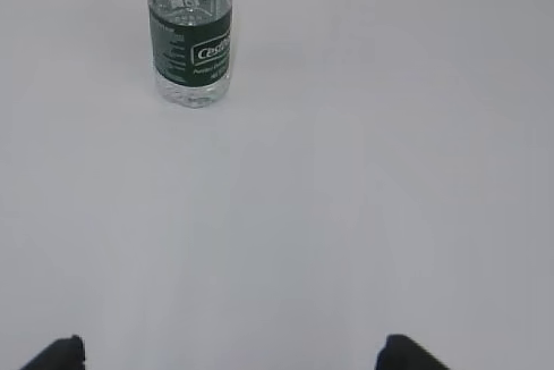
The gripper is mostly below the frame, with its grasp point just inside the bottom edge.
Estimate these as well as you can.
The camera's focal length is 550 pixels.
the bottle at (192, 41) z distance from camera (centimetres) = 37.7
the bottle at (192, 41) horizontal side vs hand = left
